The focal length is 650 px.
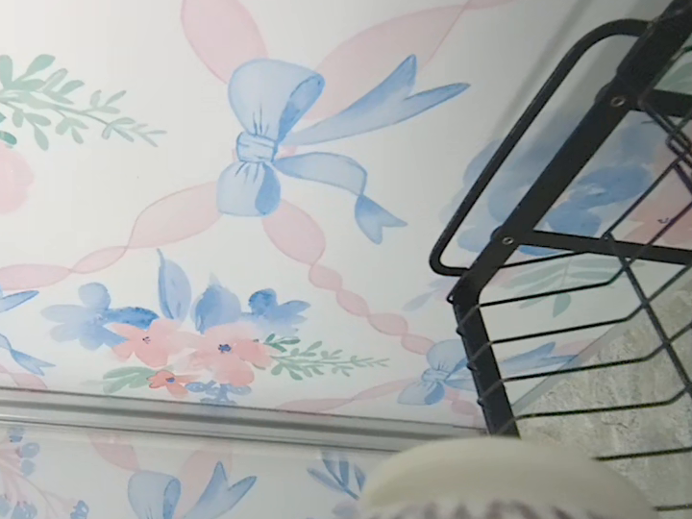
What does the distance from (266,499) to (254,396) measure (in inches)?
4.43

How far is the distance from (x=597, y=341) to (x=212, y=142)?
17.14 inches

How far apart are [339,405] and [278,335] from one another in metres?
0.166

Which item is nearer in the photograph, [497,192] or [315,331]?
[497,192]

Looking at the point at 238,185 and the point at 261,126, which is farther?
the point at 238,185

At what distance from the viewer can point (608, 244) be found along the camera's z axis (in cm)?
44.4

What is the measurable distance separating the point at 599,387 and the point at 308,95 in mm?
416

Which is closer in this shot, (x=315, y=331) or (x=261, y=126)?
(x=261, y=126)

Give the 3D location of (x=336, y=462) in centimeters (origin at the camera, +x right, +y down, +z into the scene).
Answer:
(-2.0, 23.3, 82.3)

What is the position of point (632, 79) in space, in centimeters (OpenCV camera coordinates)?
(12.0, -7.6, 34.2)

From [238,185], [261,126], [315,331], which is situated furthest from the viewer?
[315,331]

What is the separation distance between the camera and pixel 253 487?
760 millimetres

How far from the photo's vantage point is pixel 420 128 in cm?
48.2

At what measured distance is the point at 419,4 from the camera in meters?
0.406

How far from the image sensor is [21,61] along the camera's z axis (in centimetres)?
37.8

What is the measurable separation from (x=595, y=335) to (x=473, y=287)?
32.1cm

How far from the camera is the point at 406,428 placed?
0.845 m

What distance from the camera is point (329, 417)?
81.4 cm

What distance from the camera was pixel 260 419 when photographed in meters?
0.780

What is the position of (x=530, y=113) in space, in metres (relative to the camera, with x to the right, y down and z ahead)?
(0.080, -0.065, 0.347)

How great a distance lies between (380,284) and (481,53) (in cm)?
23.3

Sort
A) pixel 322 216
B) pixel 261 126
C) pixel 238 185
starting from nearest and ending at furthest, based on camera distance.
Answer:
1. pixel 261 126
2. pixel 238 185
3. pixel 322 216

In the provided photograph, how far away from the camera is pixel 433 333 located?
697 mm
